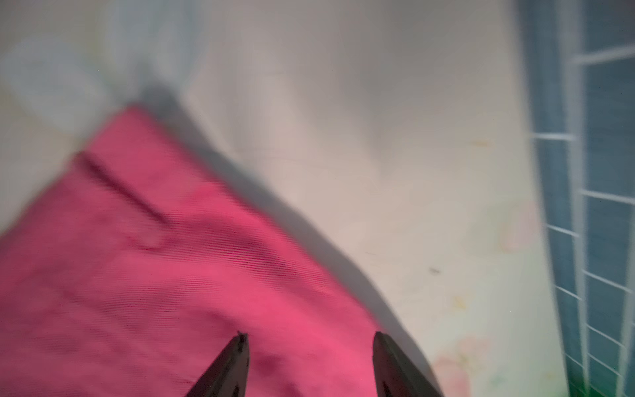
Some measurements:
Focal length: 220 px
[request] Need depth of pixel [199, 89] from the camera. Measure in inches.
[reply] 4.3
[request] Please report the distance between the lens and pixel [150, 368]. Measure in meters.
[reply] 0.145
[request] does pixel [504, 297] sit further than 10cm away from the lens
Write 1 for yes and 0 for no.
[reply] 1
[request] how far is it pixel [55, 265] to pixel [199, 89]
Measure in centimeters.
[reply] 11.1
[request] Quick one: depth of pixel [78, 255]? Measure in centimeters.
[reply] 11.4
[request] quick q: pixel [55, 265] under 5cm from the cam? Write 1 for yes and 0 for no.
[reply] 0
